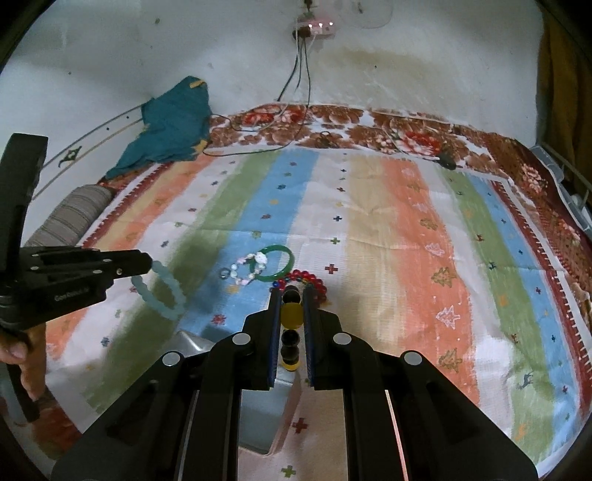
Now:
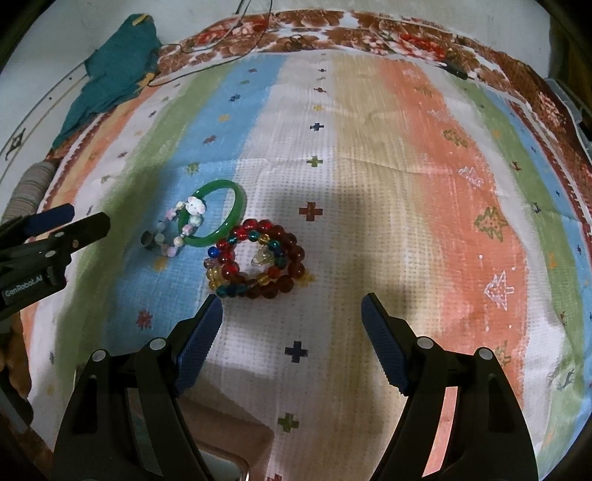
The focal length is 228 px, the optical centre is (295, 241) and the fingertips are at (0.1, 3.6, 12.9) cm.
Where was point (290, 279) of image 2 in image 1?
[318, 303]
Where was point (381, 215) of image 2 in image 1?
[370, 273]
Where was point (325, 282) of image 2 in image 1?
[337, 306]
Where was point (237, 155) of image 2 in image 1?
[287, 231]
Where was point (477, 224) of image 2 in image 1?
[433, 278]
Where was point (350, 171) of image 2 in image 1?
[355, 247]
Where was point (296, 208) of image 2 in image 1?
[323, 266]
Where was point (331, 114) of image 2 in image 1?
[347, 209]
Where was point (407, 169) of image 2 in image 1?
[390, 246]
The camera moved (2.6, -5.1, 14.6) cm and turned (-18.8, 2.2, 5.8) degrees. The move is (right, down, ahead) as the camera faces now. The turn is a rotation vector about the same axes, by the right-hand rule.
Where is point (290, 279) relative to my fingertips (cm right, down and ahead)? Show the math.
In image 1: (318, 303)
Lens distortion: small
Corrected for the turn = (318, 303) rotated by (18.8, -2.2, -5.8) degrees = (311, 225)
Disparity in y = 225 - 279 = -54 px
Pixels from centre = 225 - 241 = -16 px
Depth = (focal length * move down - pixels from centre * move ahead) / disparity = (228 * (-5.1) - (-16) * 14.6) / (-54) = (-1162.8 - (-233.6)) / (-54) = -929.2 / (-54) = 17.2 cm
Right of the camera = (x - centre x) * depth / focal length = (290 - 295) * 17.2 / 228 = -0.4 cm
Down from the camera = (y - centre y) * depth / focal length = (279 - 241) * 17.2 / 228 = 2.9 cm
From the fingertips = (right, down, depth) - fingertips = (-0.4, 2.9, 17.2) - (0.1, 3.6, 12.9) = (-0.5, -0.7, 4.3) cm
Between the fingers? no
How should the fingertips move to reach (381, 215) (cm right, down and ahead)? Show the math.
In image 1: (370, 273)
Lens distortion: too large to triangulate
Estimated depth: about 18.7 cm
Right of the camera: about 7.5 cm
Down from the camera: about -2.2 cm
From the fingertips = (right, down, depth) - fingertips = (7.5, -2.2, 18.7) - (0.1, 3.6, 12.9) = (7.4, -5.8, 5.8) cm
Between the fingers? no
